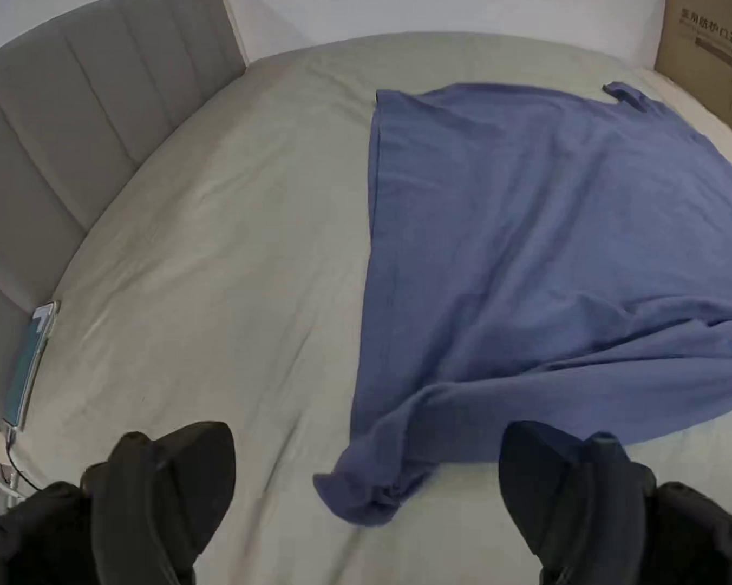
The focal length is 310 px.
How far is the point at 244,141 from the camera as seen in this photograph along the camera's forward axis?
373mm

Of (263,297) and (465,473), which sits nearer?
(465,473)

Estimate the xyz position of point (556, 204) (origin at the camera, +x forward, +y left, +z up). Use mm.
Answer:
(216, -156, 72)

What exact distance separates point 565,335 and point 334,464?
5.99 inches

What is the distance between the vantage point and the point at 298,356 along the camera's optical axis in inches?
7.30

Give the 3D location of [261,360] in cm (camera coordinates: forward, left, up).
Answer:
(18.7, 6.7, -4.3)

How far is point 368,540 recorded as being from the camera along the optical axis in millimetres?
117

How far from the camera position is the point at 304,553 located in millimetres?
115

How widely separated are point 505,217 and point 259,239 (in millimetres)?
202

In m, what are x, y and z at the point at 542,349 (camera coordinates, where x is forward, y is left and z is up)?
(0.158, -0.102, -0.033)

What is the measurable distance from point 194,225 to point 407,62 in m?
0.516

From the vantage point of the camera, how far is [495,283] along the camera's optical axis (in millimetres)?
188

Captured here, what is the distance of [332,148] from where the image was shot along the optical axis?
12.56 inches

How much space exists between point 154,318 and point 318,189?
0.187m

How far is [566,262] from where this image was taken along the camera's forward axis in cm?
18.8

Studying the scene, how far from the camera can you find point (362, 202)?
257 mm

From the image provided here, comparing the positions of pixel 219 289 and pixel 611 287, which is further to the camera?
pixel 219 289

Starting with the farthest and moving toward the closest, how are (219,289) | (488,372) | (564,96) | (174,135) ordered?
(174,135) > (564,96) > (219,289) > (488,372)

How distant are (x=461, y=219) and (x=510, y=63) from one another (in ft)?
1.726

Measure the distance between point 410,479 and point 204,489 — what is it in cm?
9.6

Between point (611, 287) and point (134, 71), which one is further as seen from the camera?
point (134, 71)

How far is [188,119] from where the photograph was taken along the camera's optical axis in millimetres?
534

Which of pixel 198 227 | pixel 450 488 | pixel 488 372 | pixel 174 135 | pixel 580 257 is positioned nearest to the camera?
pixel 450 488
